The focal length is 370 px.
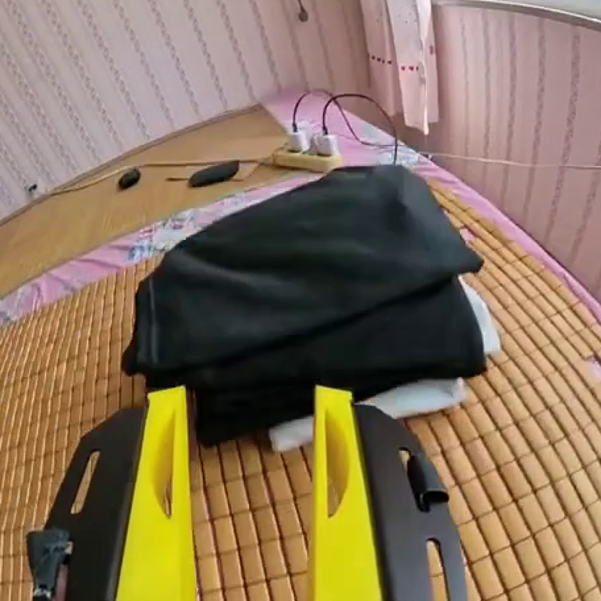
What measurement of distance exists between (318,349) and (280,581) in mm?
217

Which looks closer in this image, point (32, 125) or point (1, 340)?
point (1, 340)

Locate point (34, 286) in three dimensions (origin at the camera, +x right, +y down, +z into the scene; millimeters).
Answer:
(-671, -70, 808)

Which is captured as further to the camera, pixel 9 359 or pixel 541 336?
pixel 9 359

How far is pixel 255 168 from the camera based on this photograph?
1031 mm

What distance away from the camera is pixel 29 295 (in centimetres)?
77.8

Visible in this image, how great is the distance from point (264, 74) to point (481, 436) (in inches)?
69.67

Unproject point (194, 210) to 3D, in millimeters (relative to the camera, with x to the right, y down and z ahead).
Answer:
(-254, -230, 896)

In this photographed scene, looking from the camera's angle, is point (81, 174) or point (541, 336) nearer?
point (541, 336)

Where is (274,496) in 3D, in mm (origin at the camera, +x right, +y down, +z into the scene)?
(-23, 198, 342)

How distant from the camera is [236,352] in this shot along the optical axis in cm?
31.0

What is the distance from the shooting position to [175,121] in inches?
61.50

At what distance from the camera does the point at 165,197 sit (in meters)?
1.010

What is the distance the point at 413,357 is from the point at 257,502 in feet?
0.694

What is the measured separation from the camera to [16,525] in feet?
1.084

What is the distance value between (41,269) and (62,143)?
0.876m

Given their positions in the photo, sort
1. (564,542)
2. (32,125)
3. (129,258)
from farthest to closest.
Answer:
(32,125) > (129,258) > (564,542)

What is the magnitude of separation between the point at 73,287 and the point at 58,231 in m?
0.447

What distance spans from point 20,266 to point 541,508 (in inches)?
50.88

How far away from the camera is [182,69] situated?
1452mm

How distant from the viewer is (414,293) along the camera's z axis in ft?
1.085

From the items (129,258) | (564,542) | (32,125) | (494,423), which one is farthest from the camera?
(32,125)

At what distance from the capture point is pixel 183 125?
5.195 feet
